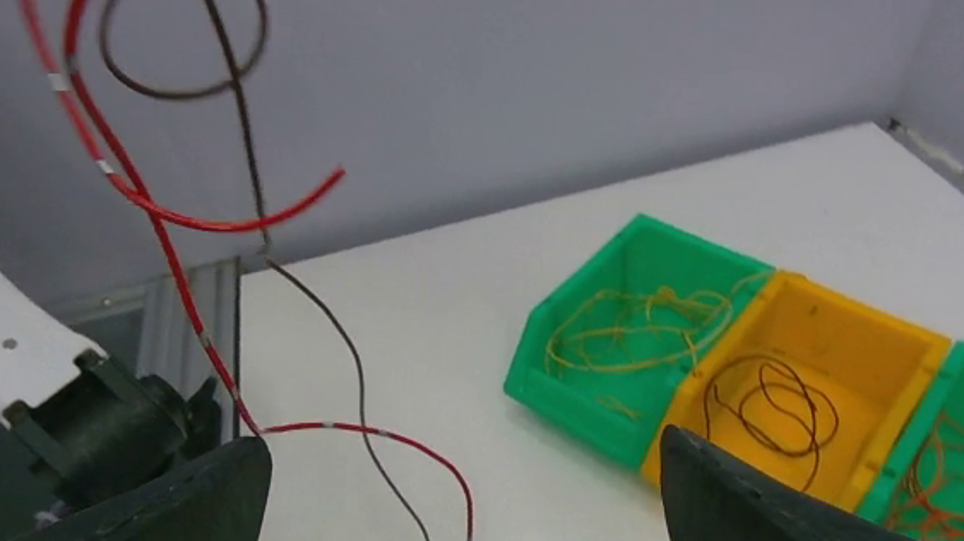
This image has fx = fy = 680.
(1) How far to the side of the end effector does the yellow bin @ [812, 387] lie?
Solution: Right by 24.5 cm
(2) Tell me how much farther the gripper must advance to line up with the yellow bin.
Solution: Approximately 21.8 cm
